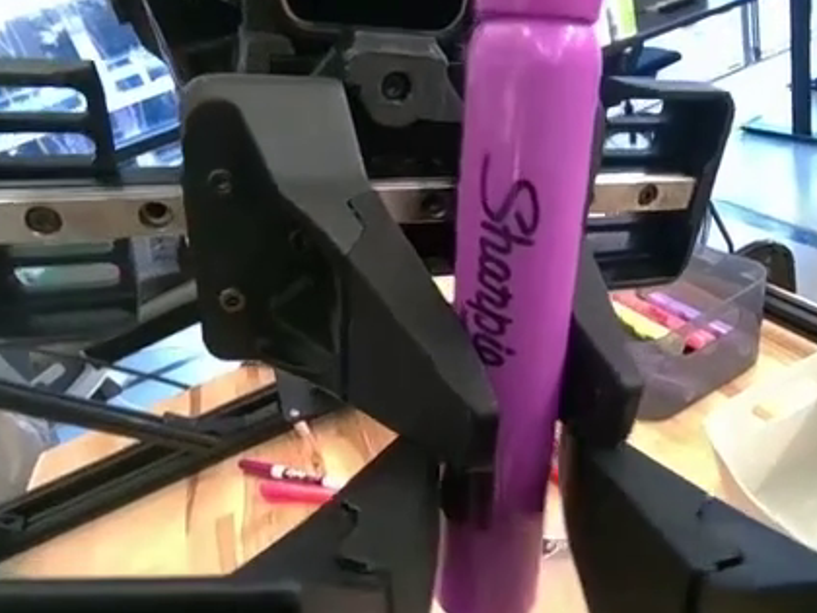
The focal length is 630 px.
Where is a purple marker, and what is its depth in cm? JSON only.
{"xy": [535, 57], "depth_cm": 7.2}
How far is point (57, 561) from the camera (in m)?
0.560
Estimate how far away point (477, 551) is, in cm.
9.5
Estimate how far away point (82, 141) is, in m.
0.132
